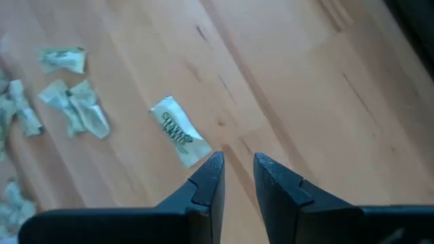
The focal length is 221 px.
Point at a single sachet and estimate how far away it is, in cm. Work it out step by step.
Position in the image: (178, 138)
Opposite edges: (157, 103), (199, 159)
Apparent size = √((199 − 157)² + (159 − 103)²) = 70 px
Real size ≈ 6.0 cm
Depth = focal length × real size ÷ apparent size = 221 × 6.0 ÷ 70 = 18.9 cm
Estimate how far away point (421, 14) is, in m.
0.121
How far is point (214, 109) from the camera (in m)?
0.179
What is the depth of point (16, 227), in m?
0.279
